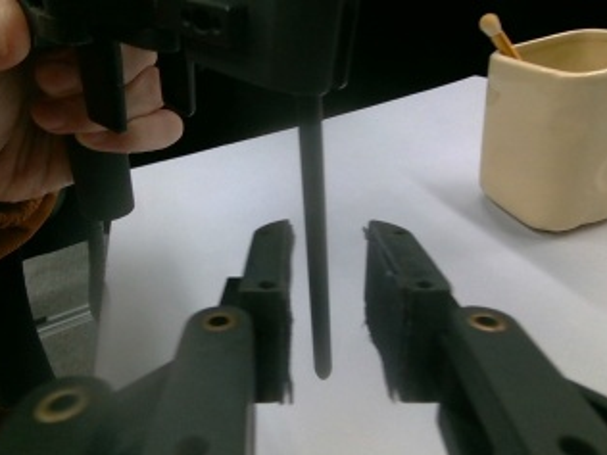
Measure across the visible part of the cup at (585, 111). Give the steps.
Actual size ≈ 13.5 cm
Opposite edges: (575, 227), (593, 28)
Size in pixels = √((593 − 575)² + (227 − 28)²) = 200 px
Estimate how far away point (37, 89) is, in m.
0.174
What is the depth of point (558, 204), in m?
0.263
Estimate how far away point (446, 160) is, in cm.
39.4
